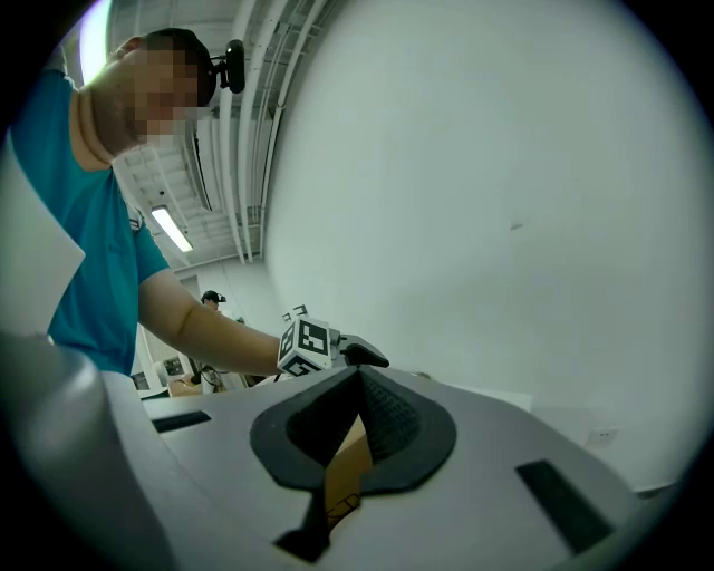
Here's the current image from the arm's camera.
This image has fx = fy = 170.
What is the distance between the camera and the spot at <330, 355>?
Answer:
around 27.5 centimeters
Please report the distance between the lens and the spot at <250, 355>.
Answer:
around 24.6 centimeters
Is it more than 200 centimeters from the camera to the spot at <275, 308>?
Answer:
yes
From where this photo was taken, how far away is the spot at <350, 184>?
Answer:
around 63.4 centimeters
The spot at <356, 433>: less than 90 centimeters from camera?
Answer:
yes
